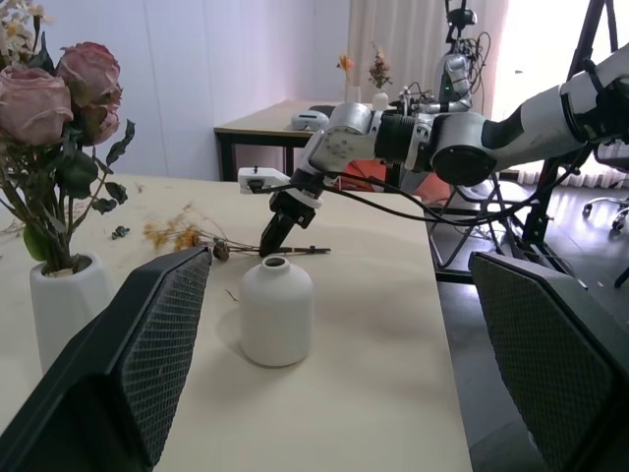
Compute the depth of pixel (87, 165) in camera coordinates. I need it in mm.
267 millimeters.
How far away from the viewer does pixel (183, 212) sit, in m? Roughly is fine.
0.75 meters.
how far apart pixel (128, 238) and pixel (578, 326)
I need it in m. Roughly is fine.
0.68 meters.
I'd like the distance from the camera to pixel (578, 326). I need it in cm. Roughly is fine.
6 centimeters.
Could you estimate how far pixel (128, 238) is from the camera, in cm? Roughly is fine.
65 centimeters.
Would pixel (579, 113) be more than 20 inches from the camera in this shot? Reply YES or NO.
NO.
